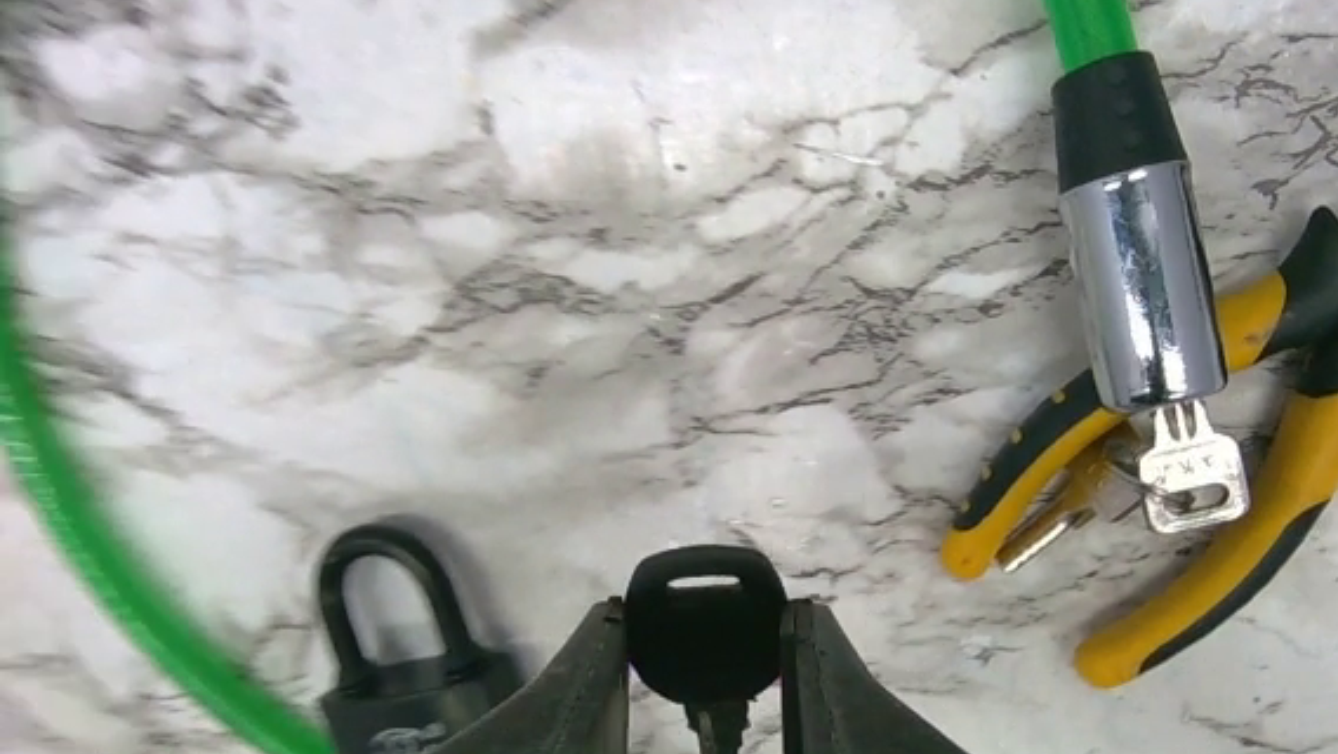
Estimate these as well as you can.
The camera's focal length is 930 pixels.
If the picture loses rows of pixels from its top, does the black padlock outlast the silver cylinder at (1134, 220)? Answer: yes
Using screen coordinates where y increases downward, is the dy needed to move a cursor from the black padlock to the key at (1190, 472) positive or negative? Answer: negative
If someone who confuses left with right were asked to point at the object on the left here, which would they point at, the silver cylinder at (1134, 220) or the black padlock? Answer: the silver cylinder
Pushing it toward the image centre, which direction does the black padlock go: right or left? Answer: right
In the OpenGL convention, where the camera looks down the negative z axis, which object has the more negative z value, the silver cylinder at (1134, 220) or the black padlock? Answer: the black padlock
